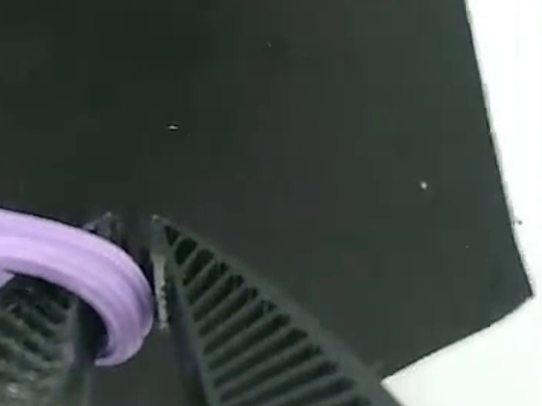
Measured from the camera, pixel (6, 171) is 10.6 in away.
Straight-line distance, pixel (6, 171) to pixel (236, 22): 5.3 in.
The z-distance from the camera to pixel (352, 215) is 14.8 in.
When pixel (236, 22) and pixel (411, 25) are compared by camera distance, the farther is pixel (411, 25).
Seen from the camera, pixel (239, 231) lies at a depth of 13.2 in.
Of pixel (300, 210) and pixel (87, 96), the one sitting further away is pixel (300, 210).
